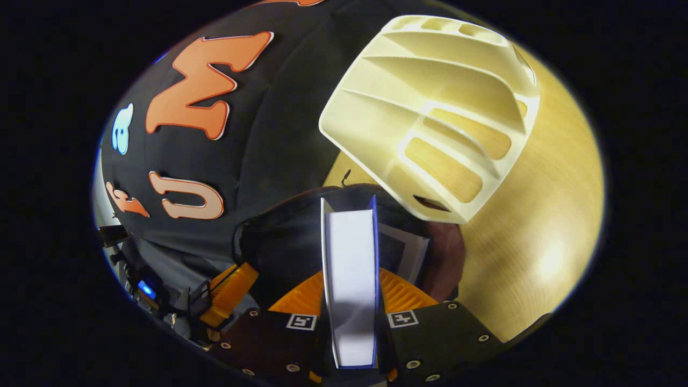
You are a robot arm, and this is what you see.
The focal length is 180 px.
> what depth is the surface at (473, 252) at
22.7 centimetres.
> Is the surface at (295, 136) farther from the camera than the surface at (437, 157)? Reply YES or NO.
YES.
> Compute the norm of the vector from the surface at (221, 221) to the surface at (295, 136).
40.2 centimetres.
> Depth estimate for the surface at (463, 157), please.
21.4 centimetres.
> Need depth of the surface at (221, 221) from the camera.
47.5 centimetres.
